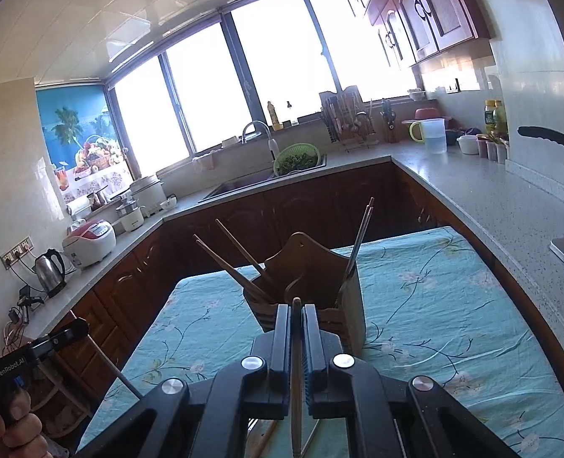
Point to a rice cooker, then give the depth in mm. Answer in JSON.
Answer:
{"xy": [90, 243], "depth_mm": 1030}

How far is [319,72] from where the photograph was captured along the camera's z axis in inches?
62.86

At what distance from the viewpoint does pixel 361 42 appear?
144.3 centimetres

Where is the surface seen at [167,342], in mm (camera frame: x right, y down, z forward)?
(-246, 237, 472)

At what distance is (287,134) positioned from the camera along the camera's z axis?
5.514 ft

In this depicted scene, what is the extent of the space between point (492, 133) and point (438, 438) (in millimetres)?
1133

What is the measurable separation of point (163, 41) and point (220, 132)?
102.9cm

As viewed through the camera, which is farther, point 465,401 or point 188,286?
point 188,286

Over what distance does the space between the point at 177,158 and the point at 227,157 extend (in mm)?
552

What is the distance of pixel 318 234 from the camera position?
1.36 metres

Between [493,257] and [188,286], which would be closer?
[493,257]

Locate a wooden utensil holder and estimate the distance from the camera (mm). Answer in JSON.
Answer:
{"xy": [313, 293], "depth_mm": 328}

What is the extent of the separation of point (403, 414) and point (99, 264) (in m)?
1.40

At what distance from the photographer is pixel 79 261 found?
1.05 m

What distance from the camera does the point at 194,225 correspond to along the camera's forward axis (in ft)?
4.86

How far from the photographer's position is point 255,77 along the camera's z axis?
5.527ft

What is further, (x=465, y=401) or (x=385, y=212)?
(x=385, y=212)

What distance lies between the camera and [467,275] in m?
0.37

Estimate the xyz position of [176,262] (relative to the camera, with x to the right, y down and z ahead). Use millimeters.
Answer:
(-685, 211, 1565)

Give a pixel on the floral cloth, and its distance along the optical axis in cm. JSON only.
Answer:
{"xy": [435, 314], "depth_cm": 33.2}

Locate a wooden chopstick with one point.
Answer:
[297, 398]
